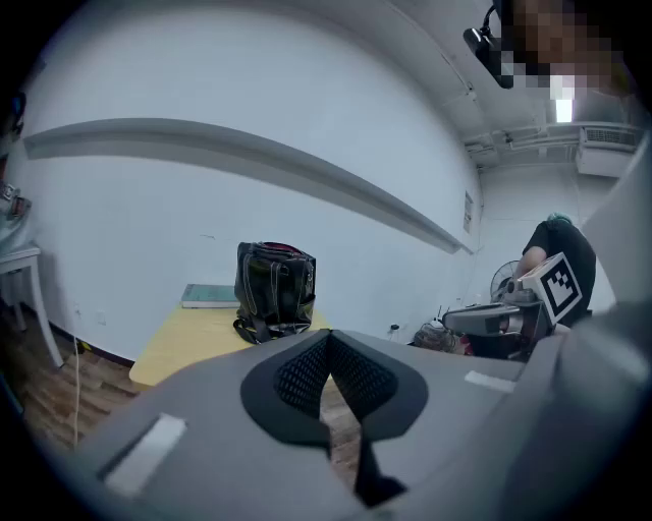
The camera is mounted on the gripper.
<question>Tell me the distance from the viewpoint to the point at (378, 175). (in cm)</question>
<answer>86.5 cm.</answer>
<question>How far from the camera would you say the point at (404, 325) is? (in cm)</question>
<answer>Its depth is about 149.3 cm.</answer>
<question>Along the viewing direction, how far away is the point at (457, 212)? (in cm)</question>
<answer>144.4 cm, roughly.</answer>
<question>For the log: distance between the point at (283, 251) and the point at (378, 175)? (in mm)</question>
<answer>They're about 791 mm apart.</answer>
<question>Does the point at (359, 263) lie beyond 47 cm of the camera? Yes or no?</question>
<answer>Yes.</answer>
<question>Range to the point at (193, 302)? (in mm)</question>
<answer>Approximately 459 mm.</answer>
